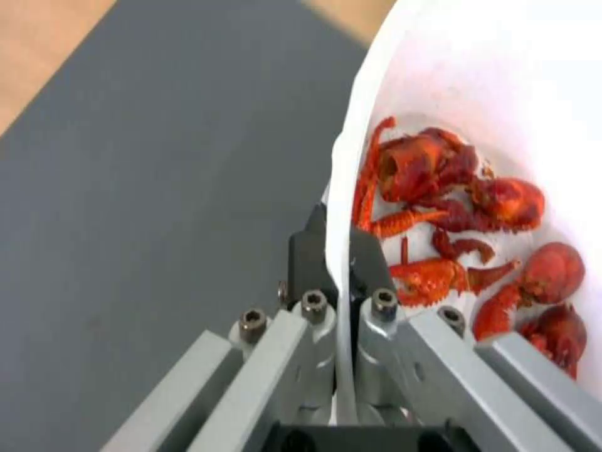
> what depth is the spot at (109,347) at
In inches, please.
8.2 inches
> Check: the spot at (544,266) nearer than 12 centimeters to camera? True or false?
false
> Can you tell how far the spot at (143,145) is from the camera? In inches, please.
10.0 inches
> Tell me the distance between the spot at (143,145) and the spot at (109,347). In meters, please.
0.124 meters
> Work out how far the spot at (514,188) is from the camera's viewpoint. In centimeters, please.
21.2 centimeters
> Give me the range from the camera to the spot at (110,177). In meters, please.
0.241 meters
